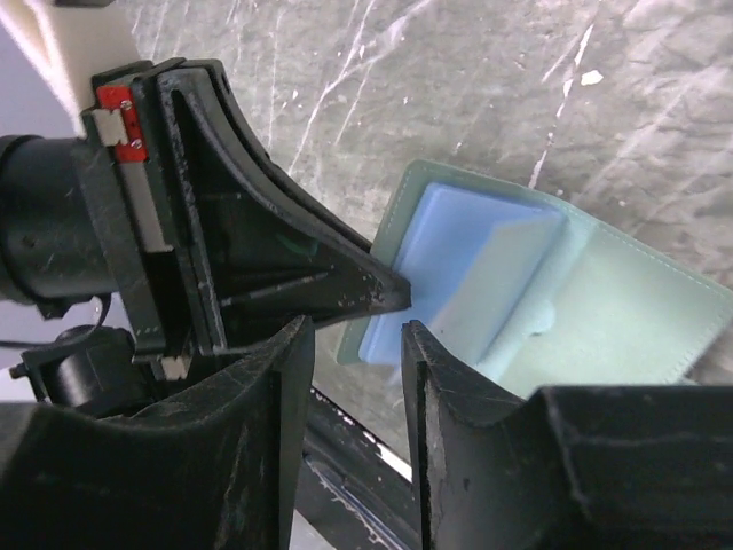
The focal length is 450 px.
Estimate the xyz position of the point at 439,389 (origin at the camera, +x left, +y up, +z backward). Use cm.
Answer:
(-1.2, -2.2, -8.5)

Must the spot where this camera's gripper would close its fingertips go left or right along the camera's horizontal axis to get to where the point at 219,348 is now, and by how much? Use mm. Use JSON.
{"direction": "left", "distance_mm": 55}

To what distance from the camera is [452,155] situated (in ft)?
0.85

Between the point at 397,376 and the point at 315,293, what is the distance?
147 mm

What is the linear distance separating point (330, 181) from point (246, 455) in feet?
0.86

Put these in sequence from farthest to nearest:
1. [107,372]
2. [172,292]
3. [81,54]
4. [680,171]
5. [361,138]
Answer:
[107,372] → [361,138] → [680,171] → [172,292] → [81,54]

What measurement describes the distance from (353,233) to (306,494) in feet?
0.94

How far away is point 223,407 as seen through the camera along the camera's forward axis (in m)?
0.08

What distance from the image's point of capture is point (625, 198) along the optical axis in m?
0.21

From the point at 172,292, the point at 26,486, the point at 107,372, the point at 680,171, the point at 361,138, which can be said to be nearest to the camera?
the point at 26,486

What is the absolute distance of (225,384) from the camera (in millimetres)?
90

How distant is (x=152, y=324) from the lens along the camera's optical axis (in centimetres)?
14.6

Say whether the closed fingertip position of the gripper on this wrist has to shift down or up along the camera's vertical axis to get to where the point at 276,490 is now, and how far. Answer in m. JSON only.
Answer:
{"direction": "down", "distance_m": 0.031}

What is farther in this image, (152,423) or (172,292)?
(172,292)

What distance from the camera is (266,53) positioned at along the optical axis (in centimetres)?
34.5

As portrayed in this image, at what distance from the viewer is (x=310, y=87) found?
1.051 feet

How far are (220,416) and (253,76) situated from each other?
0.35 meters

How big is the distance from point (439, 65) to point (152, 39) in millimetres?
342

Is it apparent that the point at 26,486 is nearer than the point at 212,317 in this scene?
Yes

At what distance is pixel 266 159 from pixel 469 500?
0.14 metres

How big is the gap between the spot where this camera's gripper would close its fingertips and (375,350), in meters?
0.07

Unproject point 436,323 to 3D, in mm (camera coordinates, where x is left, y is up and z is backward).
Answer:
(-29, -24, -209)

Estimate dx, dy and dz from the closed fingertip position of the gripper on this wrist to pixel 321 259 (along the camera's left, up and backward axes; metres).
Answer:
(0.017, 0.021, -0.023)

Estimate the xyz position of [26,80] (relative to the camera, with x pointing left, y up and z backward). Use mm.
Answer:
(372, 204, -476)

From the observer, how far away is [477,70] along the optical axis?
0.24m

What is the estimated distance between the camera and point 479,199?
179mm
